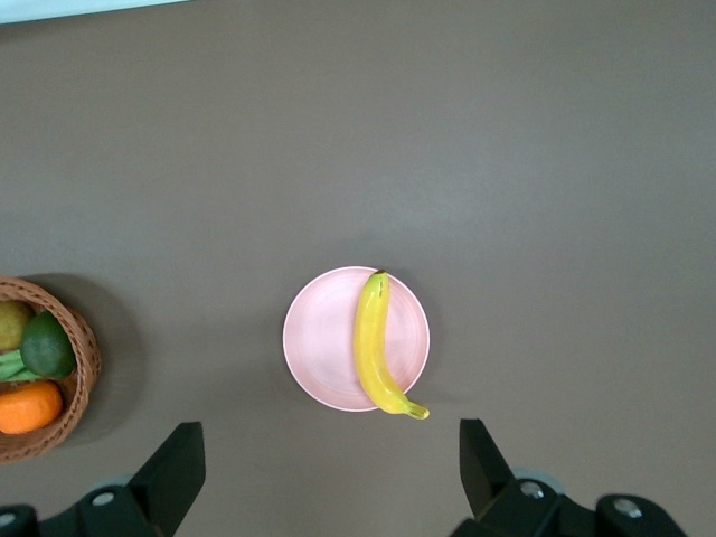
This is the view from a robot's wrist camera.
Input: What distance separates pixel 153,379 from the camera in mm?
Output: 619 millimeters
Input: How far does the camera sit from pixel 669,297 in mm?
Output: 589 millimeters
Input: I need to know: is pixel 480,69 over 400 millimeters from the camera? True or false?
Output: True
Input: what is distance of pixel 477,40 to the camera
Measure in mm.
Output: 582 millimeters
